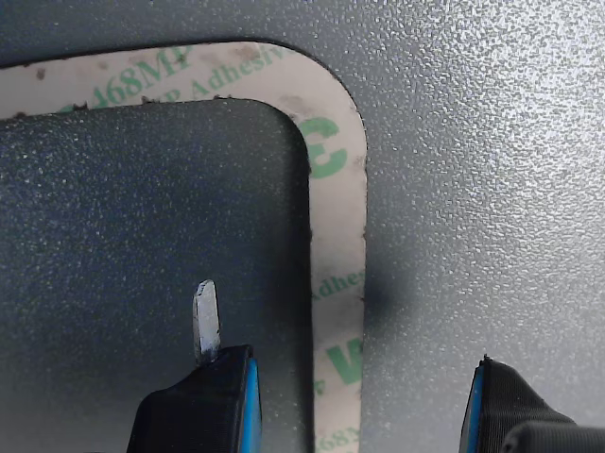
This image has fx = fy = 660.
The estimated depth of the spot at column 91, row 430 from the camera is 153 mm.
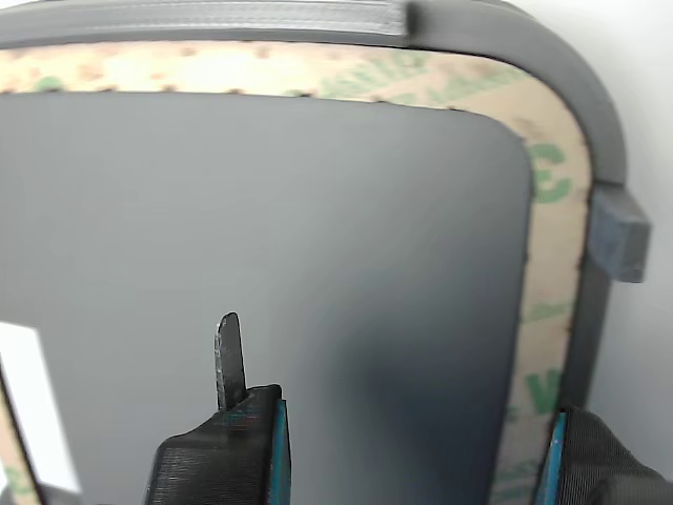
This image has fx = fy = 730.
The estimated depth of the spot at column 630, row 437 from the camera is 221 mm.
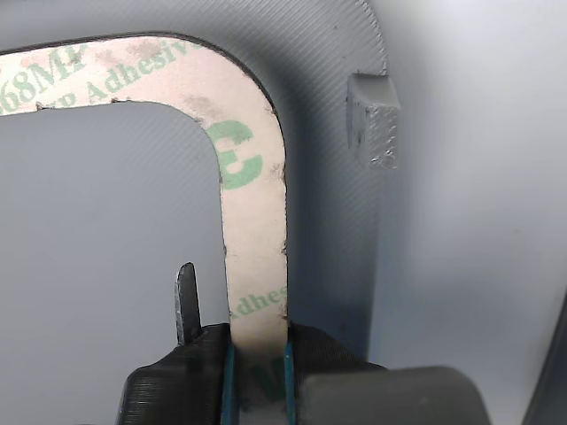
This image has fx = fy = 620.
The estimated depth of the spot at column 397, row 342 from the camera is 213 mm.
